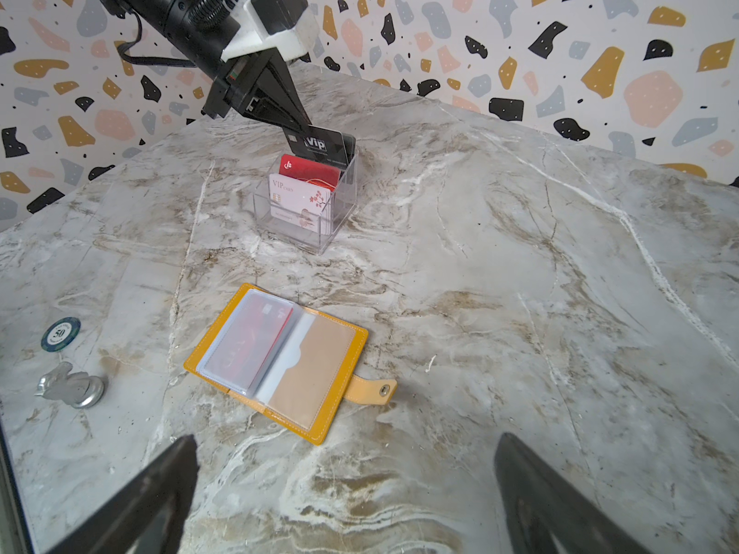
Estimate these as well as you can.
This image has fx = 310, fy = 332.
(1) In the camera's image, would moving the poker chip at (59, 335) straight to the right head it toward the red card at (305, 170)?
Solution: yes
(2) Would rotating the camera to the left push the poker chip at (59, 335) further from the centre of view?
Solution: no
